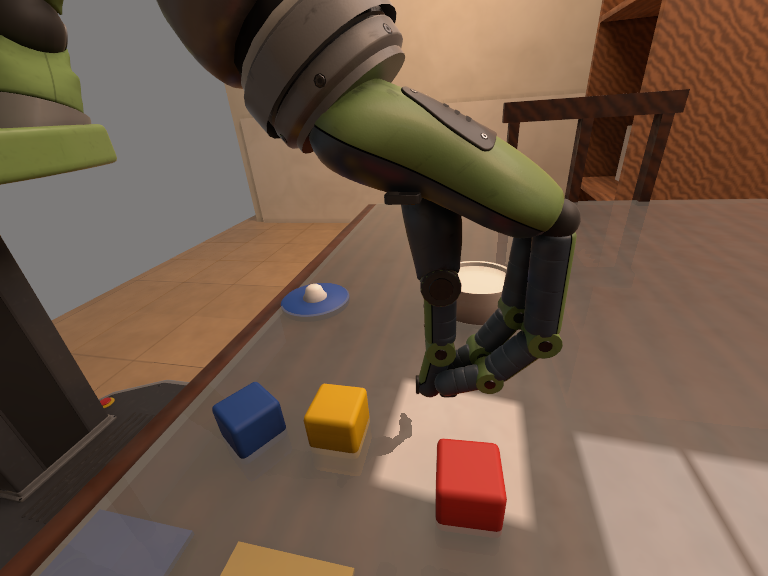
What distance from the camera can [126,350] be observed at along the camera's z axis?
1.814 metres

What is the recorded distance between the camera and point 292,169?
351.6 centimetres

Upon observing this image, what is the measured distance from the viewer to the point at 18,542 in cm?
74.1

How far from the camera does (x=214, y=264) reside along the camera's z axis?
283.0 centimetres

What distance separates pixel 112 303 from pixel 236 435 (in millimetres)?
2637

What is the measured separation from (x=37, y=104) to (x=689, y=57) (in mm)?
2173

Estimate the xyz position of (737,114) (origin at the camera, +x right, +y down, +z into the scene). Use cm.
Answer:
(153.5, -75.4, 149.7)

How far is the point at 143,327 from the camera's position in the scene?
2011 mm

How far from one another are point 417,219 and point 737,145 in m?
2.178

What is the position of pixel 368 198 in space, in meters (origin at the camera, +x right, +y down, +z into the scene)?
(-0.157, -0.905, 3.486)

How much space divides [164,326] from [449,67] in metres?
2.869

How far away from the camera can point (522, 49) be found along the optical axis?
2.698 m

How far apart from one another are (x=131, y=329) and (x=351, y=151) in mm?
2395

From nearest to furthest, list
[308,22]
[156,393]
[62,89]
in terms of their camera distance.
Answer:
[308,22] < [62,89] < [156,393]

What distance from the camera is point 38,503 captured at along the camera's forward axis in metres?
0.815

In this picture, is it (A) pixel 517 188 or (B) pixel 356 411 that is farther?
(B) pixel 356 411

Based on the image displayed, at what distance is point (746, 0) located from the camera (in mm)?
1337

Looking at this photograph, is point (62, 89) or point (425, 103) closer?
point (425, 103)

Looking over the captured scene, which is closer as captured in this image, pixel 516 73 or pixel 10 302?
pixel 10 302

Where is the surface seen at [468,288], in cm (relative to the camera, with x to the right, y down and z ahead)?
(11.7, 0.1, 47.8)

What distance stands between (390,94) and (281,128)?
41 millimetres

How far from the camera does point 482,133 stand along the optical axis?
12.8cm

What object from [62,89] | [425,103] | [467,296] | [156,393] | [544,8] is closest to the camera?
[425,103]
